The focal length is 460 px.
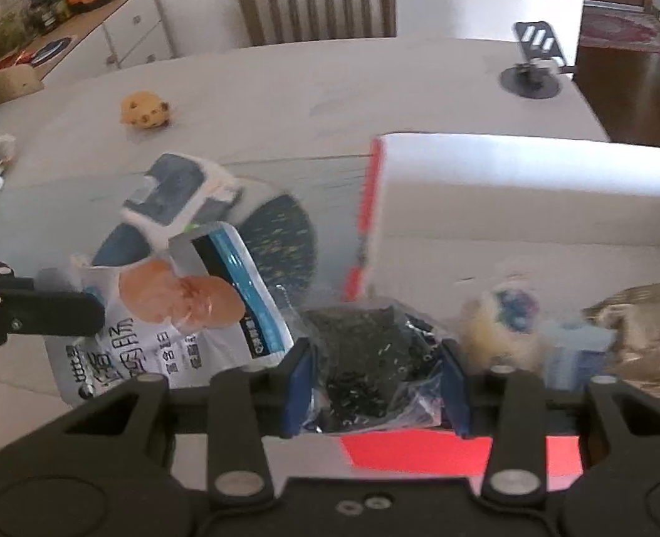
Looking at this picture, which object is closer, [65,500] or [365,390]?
[65,500]

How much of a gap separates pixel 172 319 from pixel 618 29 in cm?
289.7

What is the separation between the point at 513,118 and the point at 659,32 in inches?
103.60

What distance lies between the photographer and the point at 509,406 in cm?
8.1

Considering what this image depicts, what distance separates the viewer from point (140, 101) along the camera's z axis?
57.1 centimetres

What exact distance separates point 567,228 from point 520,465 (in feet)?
1.153

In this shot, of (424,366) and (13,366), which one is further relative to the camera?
(13,366)

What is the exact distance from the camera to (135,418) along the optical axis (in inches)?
3.02

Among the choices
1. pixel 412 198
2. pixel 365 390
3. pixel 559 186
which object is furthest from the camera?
pixel 412 198

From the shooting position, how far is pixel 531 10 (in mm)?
1127

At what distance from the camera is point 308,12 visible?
1.220 meters

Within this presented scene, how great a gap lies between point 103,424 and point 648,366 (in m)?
0.312

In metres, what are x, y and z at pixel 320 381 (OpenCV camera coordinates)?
(-0.003, 0.035, 0.143)

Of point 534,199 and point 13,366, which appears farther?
point 13,366

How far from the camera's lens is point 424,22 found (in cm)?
122.4

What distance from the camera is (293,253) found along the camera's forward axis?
0.421 metres

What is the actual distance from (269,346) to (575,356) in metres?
0.193

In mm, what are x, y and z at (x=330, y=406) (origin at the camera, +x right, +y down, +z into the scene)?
(-1, 43, 140)

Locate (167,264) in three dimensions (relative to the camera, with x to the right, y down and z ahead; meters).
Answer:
(-0.067, -0.001, 0.186)

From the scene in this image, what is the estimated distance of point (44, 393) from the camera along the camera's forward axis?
0.365 m

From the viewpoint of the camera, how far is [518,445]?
0.215ft

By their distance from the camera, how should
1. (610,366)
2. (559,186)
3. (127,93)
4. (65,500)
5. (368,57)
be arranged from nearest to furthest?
1. (65,500)
2. (610,366)
3. (559,186)
4. (368,57)
5. (127,93)

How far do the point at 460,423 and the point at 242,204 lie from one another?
40.0 centimetres
